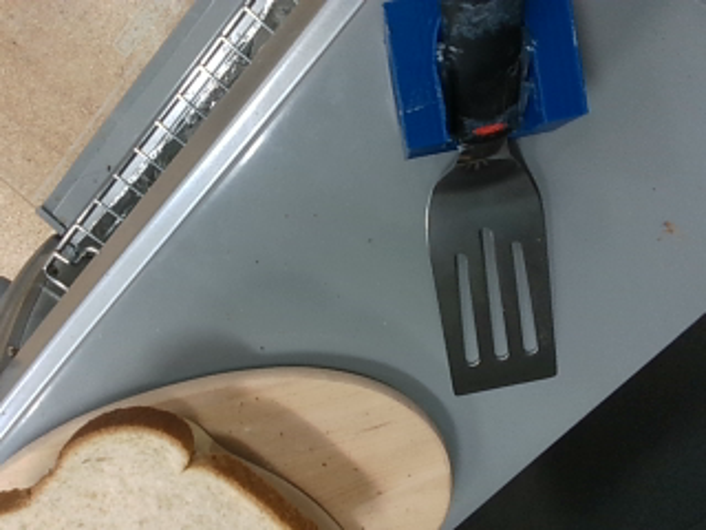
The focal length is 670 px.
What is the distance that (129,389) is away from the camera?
26.5 cm

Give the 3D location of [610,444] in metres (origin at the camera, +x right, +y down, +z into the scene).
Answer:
(0.164, 0.121, 0.452)

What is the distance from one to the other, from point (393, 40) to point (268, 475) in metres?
0.162

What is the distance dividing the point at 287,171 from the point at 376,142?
33 mm

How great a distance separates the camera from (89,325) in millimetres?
258

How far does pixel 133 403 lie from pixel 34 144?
0.975ft

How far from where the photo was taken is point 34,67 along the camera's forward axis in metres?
0.457

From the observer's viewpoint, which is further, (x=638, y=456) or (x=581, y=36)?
(x=638, y=456)

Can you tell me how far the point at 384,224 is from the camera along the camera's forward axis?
0.245m

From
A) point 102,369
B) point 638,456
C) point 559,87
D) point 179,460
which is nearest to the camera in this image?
point 559,87

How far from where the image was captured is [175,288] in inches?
9.92

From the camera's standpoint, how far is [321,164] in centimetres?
23.7

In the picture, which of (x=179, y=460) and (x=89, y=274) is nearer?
(x=179, y=460)

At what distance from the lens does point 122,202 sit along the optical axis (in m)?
0.375

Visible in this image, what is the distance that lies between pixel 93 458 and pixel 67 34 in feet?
1.106

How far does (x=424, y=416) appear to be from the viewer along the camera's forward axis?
26.0 cm

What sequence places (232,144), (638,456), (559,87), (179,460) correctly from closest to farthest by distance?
(559,87) < (179,460) < (232,144) < (638,456)

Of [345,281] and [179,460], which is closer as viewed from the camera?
[179,460]

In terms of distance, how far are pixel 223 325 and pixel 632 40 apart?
17.5 cm

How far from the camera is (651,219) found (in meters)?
0.248

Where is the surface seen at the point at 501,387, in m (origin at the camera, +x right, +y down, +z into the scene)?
(0.056, 0.050, 0.273)

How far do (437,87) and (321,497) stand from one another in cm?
16.8

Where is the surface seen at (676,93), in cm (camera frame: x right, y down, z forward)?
(10.7, -5.7, 23.2)
